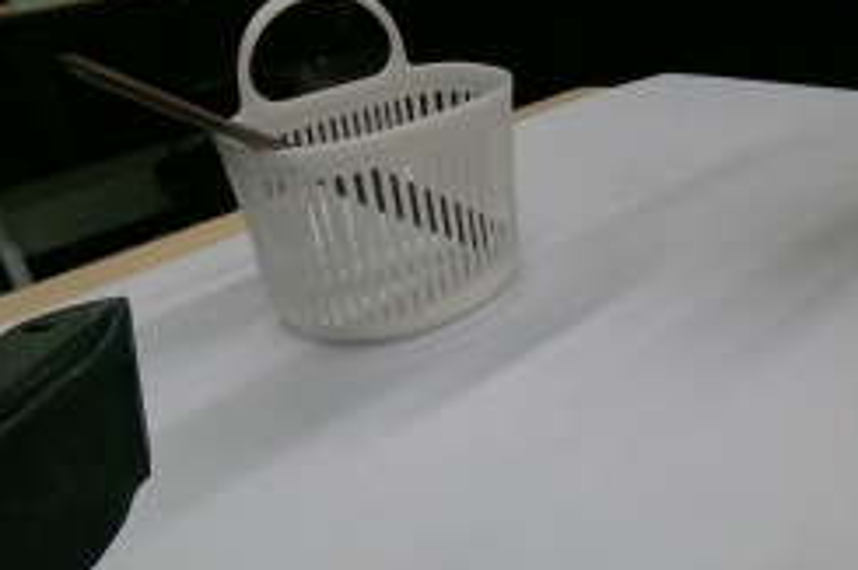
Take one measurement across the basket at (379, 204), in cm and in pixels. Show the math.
Actual span ≈ 12.2 cm
Edges: (227, 168), (510, 154)
Apparent span = √((510 − 227)² + (168 − 154)²) = 283 px
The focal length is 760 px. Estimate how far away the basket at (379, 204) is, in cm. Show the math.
Distance from the camera = focal length × actual span / apparent span = 760 × 12.2 / 283 = 32.8 cm
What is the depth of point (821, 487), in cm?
23.8
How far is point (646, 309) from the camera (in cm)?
34.6
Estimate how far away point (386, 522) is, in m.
0.247
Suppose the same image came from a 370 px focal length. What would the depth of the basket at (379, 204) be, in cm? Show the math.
Distance from the camera = focal length × actual span / apparent span = 370 × 12.2 / 283 = 16.0 cm
